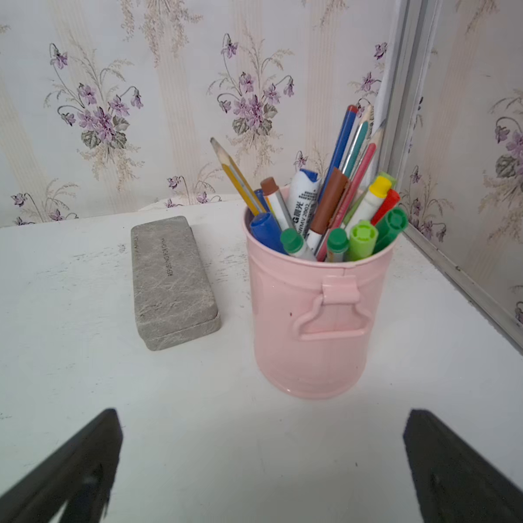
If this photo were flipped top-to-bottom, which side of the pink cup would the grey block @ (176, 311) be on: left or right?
left
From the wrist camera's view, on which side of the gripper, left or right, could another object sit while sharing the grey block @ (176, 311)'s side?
left
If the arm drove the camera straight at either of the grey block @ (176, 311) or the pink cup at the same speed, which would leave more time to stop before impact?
the grey block
